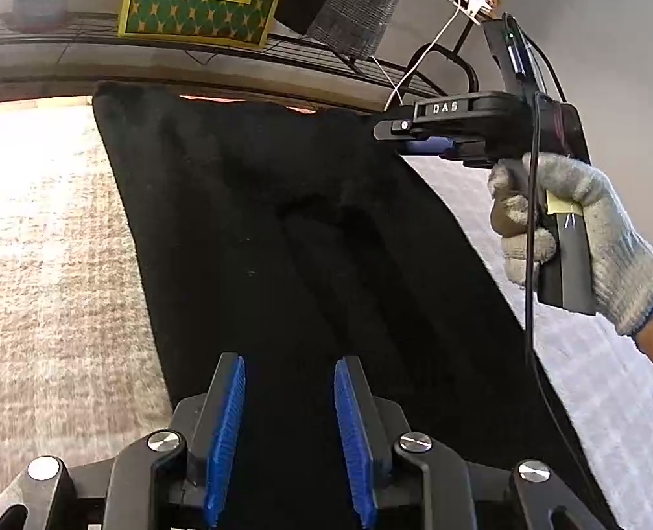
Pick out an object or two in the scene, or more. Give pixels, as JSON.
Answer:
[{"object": "long black fleecy garment", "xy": [285, 245]}]

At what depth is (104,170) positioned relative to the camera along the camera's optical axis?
0.266 m

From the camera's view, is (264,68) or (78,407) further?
(264,68)

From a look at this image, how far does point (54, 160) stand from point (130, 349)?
0.180 meters

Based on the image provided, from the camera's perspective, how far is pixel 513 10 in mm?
1300

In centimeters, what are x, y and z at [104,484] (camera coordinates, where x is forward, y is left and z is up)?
(6.7, 4.7, -4.8)

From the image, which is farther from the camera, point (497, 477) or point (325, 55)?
point (325, 55)

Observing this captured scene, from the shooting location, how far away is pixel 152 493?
61 mm

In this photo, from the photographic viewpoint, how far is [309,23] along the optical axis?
0.867 metres

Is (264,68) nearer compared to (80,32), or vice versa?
(80,32)

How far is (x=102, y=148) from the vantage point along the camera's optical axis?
0.921ft

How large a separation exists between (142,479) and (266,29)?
3.184 feet

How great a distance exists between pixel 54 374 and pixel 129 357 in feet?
0.135

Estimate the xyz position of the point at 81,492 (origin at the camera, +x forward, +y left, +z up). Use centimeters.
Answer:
(6.3, 5.1, -4.9)

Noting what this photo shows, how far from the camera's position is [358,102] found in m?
1.400

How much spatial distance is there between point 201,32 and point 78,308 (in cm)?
80.2

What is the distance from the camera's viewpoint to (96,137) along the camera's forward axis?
287mm

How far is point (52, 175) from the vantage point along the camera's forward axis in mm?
242
